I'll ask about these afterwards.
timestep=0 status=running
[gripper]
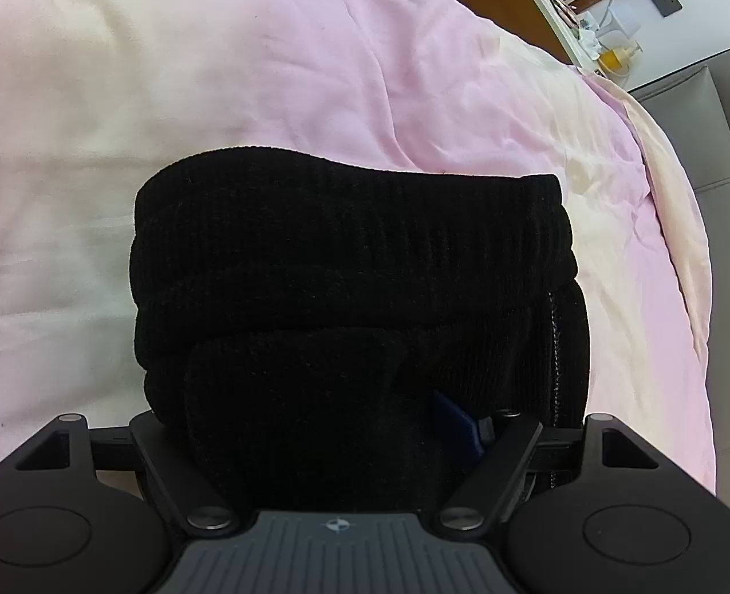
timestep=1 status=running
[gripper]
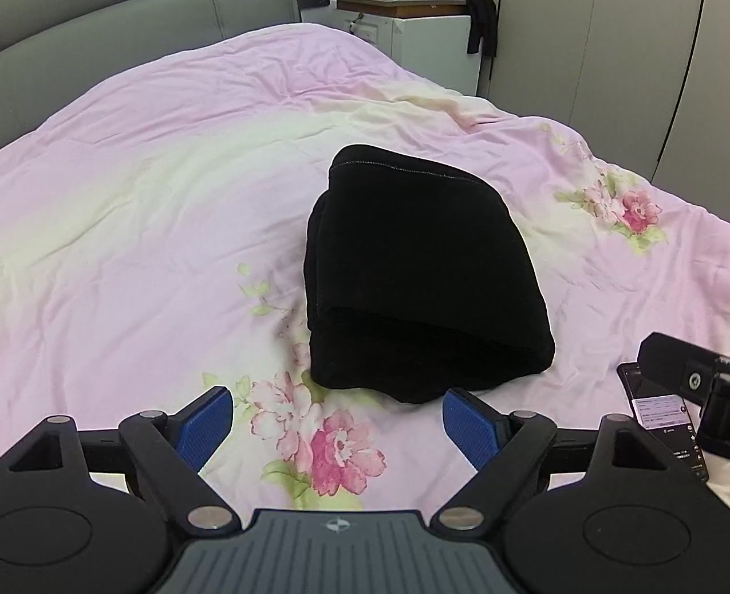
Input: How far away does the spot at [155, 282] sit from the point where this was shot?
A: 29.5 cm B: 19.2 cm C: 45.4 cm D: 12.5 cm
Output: C
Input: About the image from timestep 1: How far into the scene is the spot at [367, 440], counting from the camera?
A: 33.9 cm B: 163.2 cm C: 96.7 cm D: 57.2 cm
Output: A
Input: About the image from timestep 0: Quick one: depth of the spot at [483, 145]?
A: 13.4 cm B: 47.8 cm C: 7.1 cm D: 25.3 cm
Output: D
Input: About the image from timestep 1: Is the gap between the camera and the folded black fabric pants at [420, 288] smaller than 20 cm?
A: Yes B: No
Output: B
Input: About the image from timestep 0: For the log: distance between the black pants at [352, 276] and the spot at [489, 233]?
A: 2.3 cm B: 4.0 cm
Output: B
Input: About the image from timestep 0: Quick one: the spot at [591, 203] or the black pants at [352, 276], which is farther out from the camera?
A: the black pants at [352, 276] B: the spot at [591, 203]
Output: B
